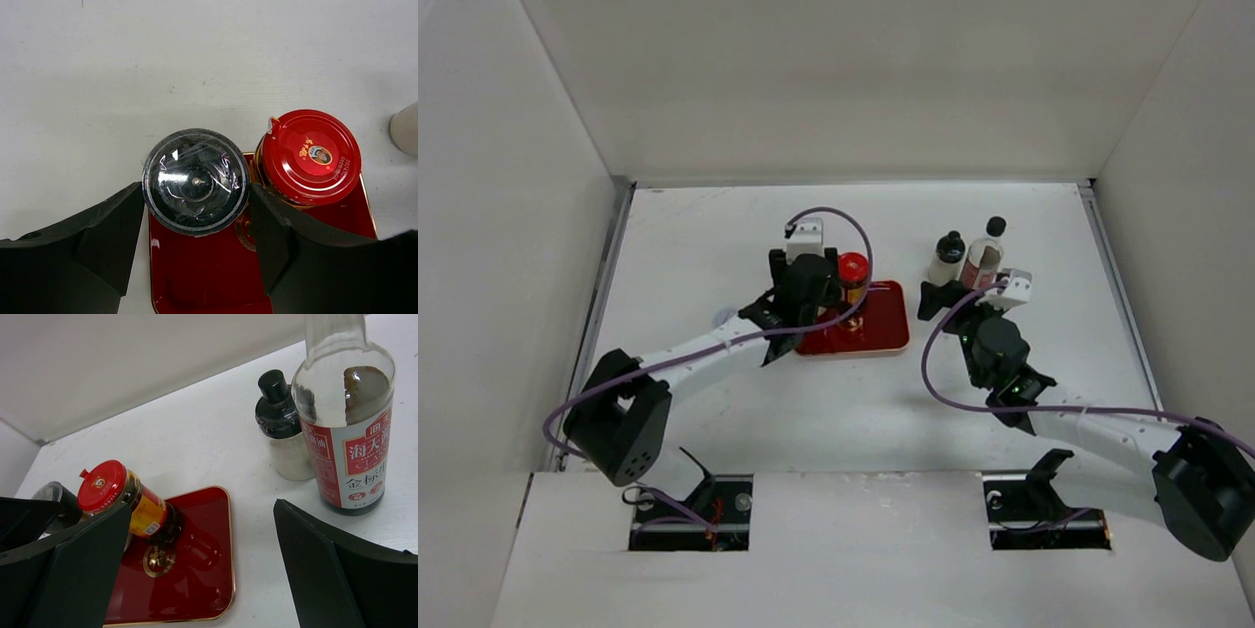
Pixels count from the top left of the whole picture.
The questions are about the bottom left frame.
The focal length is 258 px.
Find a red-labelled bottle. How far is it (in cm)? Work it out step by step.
Pixel: (349, 438)
Endpoints: (296, 408), (391, 414)
Size in pixels = sqrt((391 - 296)^2 + (414 - 408)^2) = 95 px
Physical size: about 6.3 cm
Depth = focal length * physical size / size in pixels = 258 * 6.3 / 95 = 17.1 cm
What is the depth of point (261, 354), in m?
0.53
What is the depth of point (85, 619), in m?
0.10
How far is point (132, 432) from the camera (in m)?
0.58
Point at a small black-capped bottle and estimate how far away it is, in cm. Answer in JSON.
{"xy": [281, 422], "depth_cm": 25.6}
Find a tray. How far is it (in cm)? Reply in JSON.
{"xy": [196, 575], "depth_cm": 32.2}
